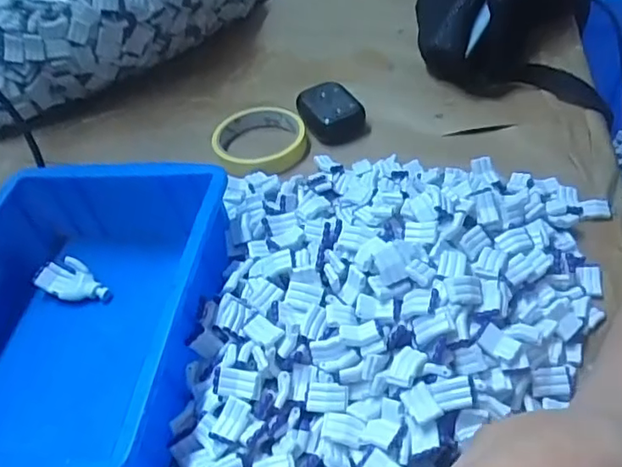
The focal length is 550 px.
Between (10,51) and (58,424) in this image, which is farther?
(10,51)

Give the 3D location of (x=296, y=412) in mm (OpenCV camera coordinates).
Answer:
(-9, 113, 344)

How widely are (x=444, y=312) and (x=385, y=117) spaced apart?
0.994 ft

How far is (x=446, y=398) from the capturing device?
312 mm

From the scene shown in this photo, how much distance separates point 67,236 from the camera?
50.7 cm

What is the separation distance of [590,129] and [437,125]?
0.483 feet

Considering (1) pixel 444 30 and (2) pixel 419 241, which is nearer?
(2) pixel 419 241

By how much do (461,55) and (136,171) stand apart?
344mm

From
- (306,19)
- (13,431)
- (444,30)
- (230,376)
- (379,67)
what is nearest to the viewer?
(230,376)

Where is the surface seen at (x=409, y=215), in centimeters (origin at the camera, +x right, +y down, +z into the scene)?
(7.1, -1.2, 39.3)

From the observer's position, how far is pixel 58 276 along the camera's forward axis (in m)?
0.461

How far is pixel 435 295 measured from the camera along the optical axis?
0.332m

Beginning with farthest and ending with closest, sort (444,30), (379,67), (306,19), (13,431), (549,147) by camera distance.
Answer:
(306,19) > (379,67) > (444,30) > (549,147) > (13,431)

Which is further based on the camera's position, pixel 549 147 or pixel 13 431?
pixel 549 147

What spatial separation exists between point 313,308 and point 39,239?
264 millimetres

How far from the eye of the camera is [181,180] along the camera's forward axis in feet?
1.466

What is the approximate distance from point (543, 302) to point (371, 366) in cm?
13.5

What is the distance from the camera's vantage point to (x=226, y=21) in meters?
0.746

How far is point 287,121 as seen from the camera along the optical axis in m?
0.585

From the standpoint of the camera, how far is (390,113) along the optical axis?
585 millimetres

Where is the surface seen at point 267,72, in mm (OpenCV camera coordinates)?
(-51, -192, 685)

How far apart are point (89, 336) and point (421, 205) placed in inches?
10.64

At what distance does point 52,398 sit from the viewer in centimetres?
39.8
